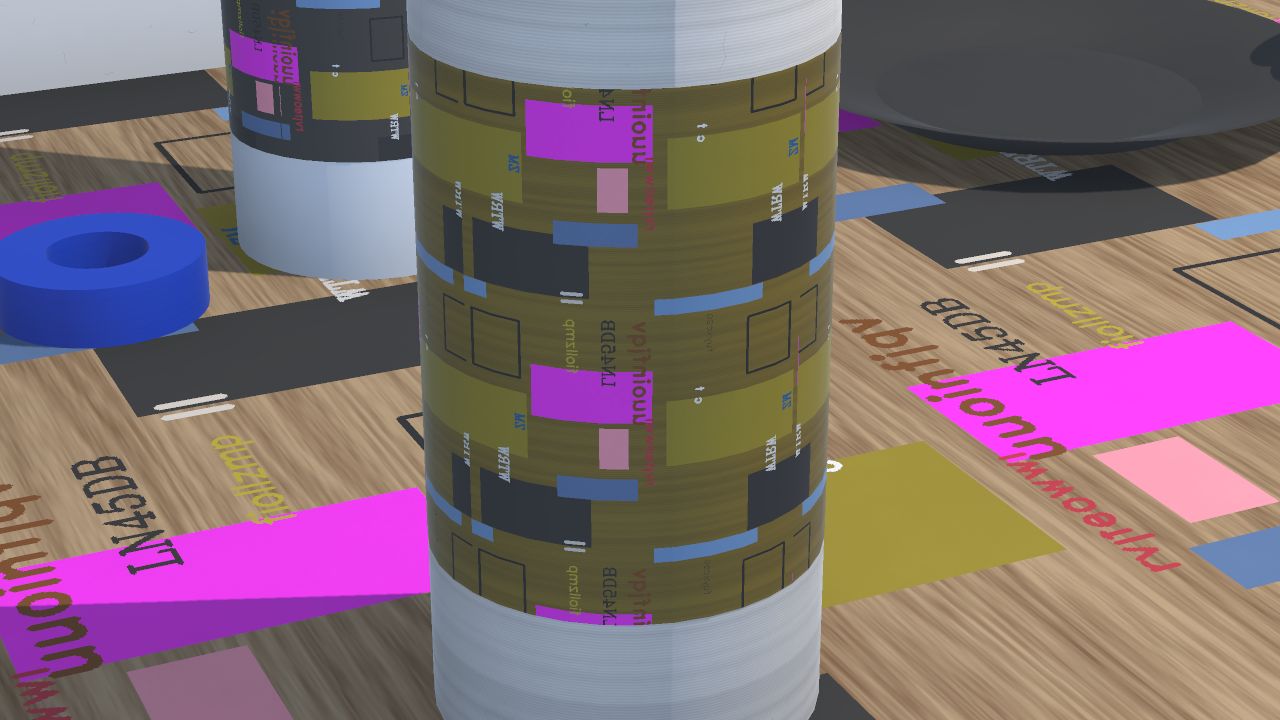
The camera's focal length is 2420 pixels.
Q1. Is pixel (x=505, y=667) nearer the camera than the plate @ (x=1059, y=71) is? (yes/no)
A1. yes

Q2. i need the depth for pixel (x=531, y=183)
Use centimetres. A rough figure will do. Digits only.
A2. 46

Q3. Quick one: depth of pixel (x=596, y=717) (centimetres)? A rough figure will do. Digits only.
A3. 51

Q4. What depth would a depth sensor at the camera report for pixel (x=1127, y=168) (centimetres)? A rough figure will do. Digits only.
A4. 88

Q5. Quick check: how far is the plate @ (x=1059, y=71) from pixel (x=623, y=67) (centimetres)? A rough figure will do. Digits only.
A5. 56

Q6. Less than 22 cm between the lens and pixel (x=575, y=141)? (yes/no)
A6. no

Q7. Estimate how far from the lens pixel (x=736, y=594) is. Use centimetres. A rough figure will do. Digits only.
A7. 50

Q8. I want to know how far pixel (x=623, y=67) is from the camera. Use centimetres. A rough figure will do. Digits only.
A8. 45

